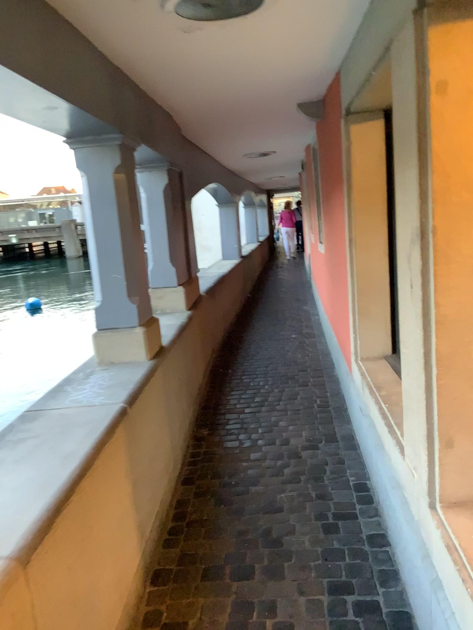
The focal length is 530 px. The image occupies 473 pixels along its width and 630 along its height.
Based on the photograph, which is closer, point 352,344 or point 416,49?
point 416,49

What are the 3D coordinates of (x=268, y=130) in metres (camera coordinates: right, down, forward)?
(0.28, -1.52, 4.49)

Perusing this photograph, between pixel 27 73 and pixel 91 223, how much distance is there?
1175mm

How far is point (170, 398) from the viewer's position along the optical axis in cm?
285

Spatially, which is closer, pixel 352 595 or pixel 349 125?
pixel 352 595

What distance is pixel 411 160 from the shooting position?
143 centimetres

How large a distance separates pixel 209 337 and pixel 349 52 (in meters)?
2.72

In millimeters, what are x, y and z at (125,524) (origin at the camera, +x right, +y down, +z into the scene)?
(-392, 772, 1878)

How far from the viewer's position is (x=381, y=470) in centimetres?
217

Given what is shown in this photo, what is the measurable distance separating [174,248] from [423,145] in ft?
9.27

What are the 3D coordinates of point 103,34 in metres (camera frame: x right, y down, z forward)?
(-0.50, -1.04, 2.00)

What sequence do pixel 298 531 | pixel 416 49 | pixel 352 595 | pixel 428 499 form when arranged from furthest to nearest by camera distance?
1. pixel 298 531
2. pixel 352 595
3. pixel 428 499
4. pixel 416 49

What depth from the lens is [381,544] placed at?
214 centimetres

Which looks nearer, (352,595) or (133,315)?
(352,595)

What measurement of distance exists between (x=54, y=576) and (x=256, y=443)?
6.47 feet

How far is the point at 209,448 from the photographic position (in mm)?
3176

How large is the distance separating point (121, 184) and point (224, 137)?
7.92ft

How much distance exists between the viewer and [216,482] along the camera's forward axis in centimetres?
278

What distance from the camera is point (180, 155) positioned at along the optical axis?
3.98 meters

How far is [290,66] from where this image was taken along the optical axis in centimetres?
269

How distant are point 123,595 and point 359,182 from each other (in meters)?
2.30

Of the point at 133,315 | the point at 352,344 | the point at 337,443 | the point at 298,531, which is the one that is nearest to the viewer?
the point at 298,531

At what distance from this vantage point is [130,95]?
256 centimetres
